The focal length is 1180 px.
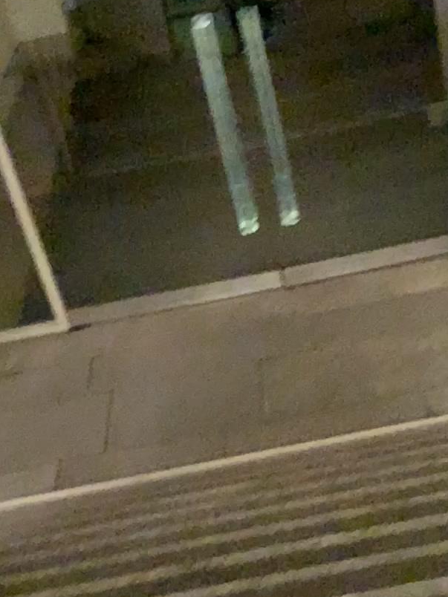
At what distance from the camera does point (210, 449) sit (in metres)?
4.88

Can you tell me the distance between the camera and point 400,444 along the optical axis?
4.17m

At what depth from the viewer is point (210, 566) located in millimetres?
2845

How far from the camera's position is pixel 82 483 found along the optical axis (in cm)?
472

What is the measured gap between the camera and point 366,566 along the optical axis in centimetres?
249
